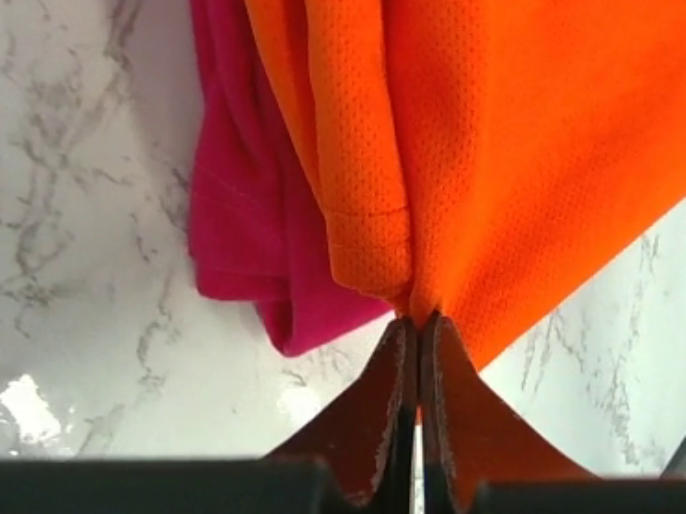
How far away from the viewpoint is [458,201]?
0.435 ft

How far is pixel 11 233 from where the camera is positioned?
13.8cm

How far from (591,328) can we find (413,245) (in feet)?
0.700

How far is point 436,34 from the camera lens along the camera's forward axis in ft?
0.414

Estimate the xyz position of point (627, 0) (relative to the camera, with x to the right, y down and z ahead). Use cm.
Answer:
(7.2, -6.5, 17.5)

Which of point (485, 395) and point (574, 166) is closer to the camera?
point (485, 395)

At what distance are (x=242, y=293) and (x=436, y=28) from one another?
0.075 m

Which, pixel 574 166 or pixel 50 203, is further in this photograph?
pixel 574 166

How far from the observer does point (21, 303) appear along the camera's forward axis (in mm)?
142

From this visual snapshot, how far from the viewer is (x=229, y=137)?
0.517 ft

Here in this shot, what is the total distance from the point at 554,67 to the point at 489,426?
0.102m

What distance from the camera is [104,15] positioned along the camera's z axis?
0.459ft

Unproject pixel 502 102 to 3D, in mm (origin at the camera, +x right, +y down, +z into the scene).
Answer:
(34, -33, 150)

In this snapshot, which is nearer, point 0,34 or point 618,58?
point 0,34

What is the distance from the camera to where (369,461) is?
0.256ft

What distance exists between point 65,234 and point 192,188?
0.093 ft

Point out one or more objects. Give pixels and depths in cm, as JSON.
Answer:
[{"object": "pink shirt", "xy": [242, 196], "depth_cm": 15.9}]

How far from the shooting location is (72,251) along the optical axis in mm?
146
